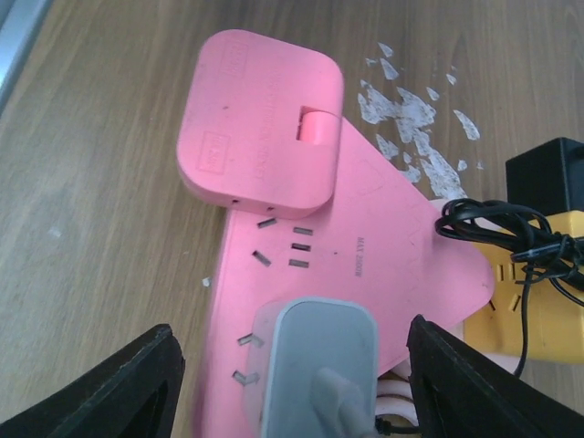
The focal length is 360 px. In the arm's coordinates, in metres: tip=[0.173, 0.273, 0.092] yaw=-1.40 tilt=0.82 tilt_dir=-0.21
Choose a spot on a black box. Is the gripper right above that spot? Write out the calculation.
Black box: at (547, 173)
Where the gripper would land: (295, 343)
Gap right in the picture ≈ 0.144 m
Gap up in the picture ≈ 0.077 m
Picture right, in the arm's axes = (cos(yaw), sin(yaw)) = (cos(-1.40), sin(-1.40)) = (0.170, -0.985)
Picture up, in the arm's axes = (-sin(yaw), cos(yaw)) = (0.985, 0.170)
Move = gap right × picture right + gap up × picture up = 0.144 × (0.170, -0.985) + 0.077 × (0.985, 0.170) = (0.100, -0.129) m
Target = tip + move = (0.173, 0.273) + (0.100, -0.129) = (0.273, 0.144) m
Length of the move = √(0.100² + (-0.129)²) = 0.163 m
Lined up (within 0.02 m)? 0.163 ≥ 0.02, so no
